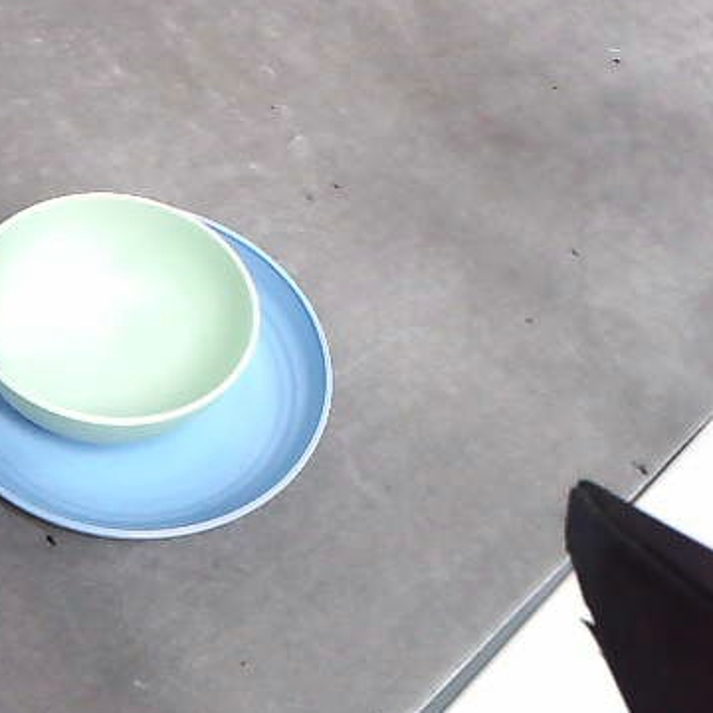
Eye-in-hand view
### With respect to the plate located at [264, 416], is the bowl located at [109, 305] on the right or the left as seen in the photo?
Left

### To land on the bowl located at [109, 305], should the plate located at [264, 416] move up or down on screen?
Up

